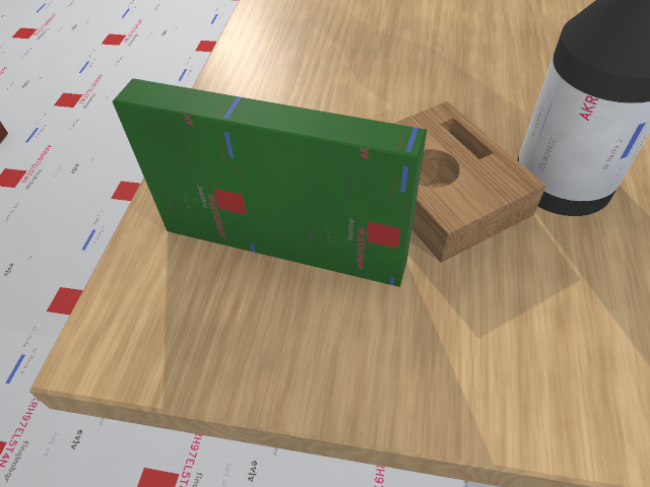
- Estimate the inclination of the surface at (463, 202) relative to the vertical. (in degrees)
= 90
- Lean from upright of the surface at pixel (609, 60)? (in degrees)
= 34
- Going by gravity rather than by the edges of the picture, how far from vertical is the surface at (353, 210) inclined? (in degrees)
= 0
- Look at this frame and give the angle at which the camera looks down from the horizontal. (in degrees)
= 52
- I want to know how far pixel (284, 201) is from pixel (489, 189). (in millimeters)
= 131
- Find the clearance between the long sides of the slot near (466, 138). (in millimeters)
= 12
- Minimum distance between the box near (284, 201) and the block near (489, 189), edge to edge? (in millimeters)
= 18
